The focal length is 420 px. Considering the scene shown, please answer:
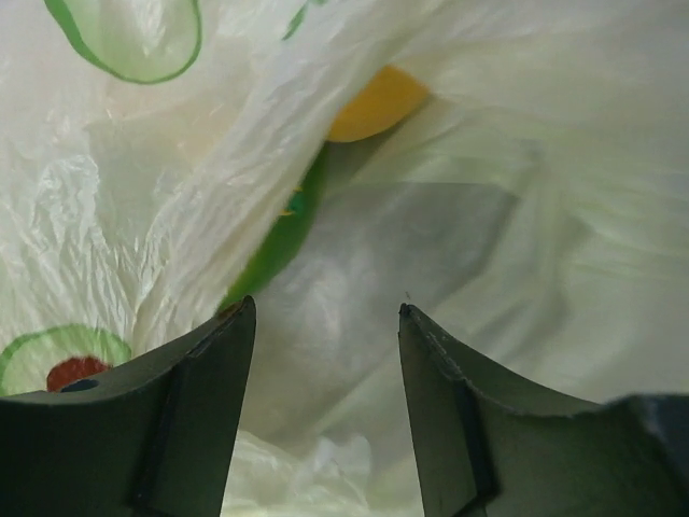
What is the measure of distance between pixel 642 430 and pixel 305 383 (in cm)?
22.0

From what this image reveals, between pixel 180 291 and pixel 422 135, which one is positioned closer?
pixel 180 291

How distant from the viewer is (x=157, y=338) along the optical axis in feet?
0.418

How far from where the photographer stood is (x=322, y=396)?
0.241 m

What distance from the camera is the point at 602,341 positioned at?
201 mm

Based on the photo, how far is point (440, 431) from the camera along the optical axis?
0.087 m

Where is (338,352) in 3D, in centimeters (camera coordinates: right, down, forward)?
(-0.2, 5.1, 23.5)

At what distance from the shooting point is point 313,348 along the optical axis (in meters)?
0.236

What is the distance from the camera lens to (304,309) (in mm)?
233

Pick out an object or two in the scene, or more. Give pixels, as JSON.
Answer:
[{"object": "yellow fruit", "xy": [377, 102]}, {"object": "green fruit", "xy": [282, 237]}]

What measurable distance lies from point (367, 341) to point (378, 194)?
0.262 ft

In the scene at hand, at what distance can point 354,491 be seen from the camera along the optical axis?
16.5 cm

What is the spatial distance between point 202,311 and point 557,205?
167 millimetres

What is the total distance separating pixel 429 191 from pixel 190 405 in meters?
0.159

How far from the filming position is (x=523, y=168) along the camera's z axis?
0.203 metres

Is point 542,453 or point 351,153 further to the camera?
point 351,153

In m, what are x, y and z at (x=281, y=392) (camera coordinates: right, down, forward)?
(-0.036, 0.076, 0.244)
